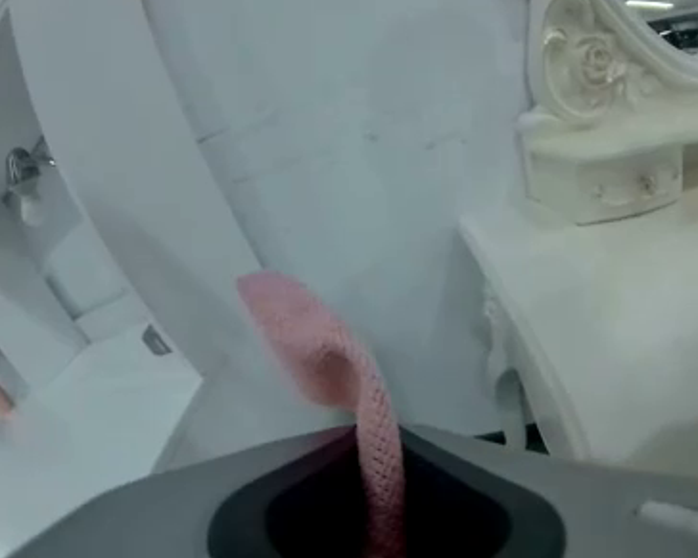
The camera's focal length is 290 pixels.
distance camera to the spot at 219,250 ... 44.4 cm
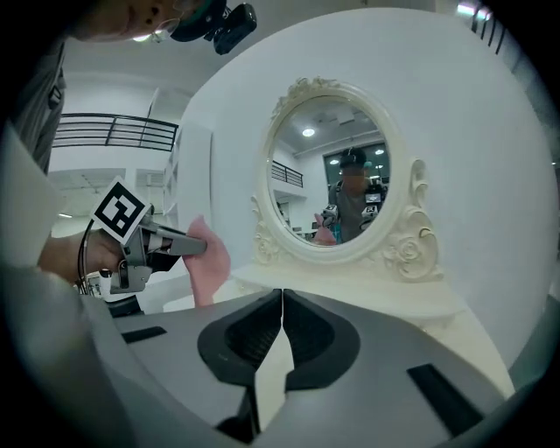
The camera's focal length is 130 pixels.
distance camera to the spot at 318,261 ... 41.5 cm
